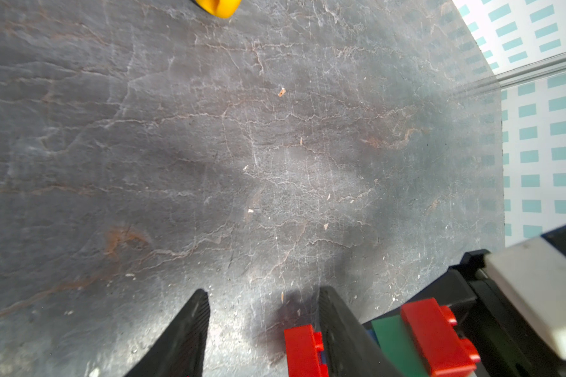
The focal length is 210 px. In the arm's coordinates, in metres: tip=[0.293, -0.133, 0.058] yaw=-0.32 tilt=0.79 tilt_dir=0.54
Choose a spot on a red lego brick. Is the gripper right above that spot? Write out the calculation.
Red lego brick: at (450, 355)
Going straight down, the gripper lands at: (220, 273)
Offset right in the picture ≈ 0.087 m
Offset up in the picture ≈ -0.029 m
Picture right, in the arm's axes = (cos(yaw), sin(yaw)) = (cos(-0.32), sin(-0.32)) = (0.949, -0.315)
Picture up, in the arm's axes = (-sin(yaw), cos(yaw)) = (0.315, 0.949)
Move = offset right × picture right + offset up × picture up = 0.087 × (0.949, -0.315) + (-0.029) × (0.315, 0.949) = (0.073, -0.055) m
Goal = tip + move = (0.293, -0.133) + (0.073, -0.055) = (0.366, -0.188) m
Length of the move = √(0.073² + (-0.055)²) = 0.091 m
Lined up (within 0.02 m)? 0.091 ≥ 0.02, so no
